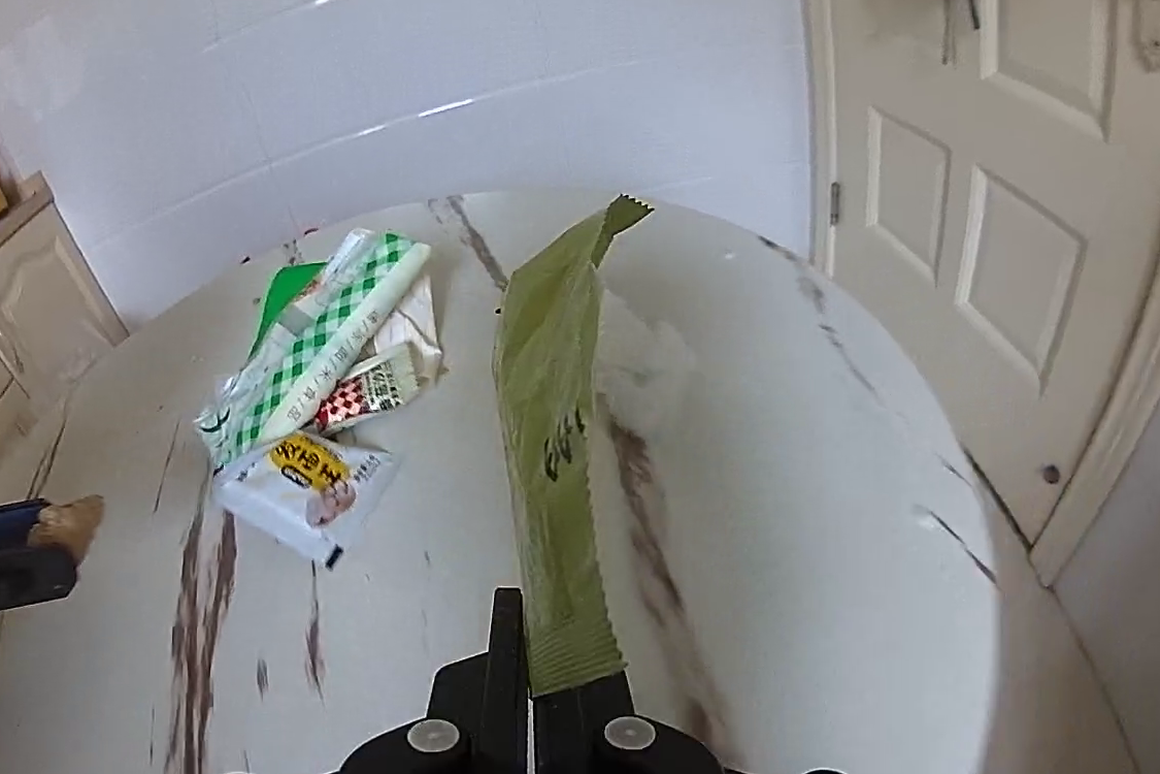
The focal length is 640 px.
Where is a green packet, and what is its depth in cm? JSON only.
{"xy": [569, 565], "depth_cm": 10.1}
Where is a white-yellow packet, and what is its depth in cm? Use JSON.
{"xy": [306, 489], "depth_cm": 23.8}
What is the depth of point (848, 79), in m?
0.995
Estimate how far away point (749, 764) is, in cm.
14.4
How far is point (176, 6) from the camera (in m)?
0.880
